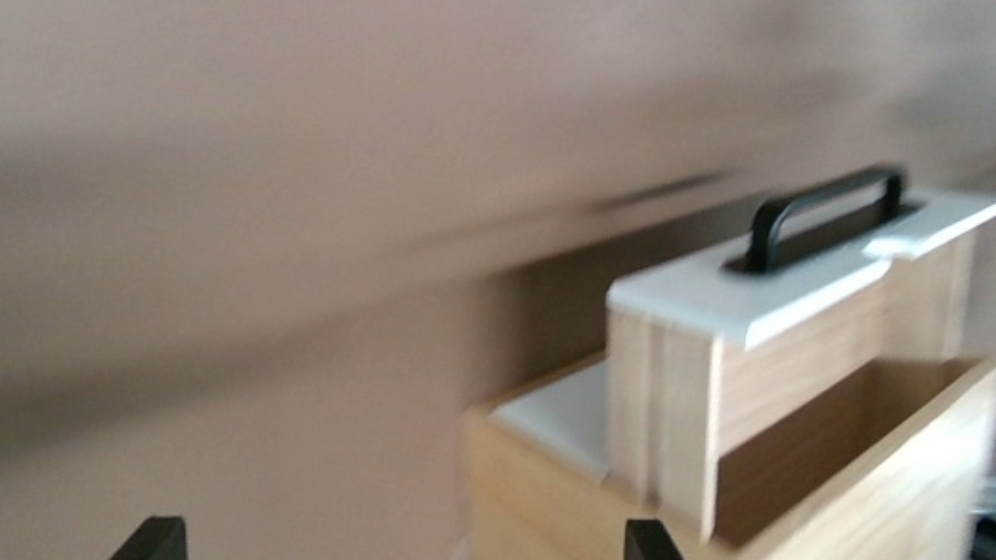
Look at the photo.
[request] The thin black bar handle: offset from the fingertips, in the hand frame? Reply in plain English.
[reply] The hand-frame displacement from the fingertips to the thin black bar handle is 175 millimetres right, 61 millimetres up and 230 millimetres forward.
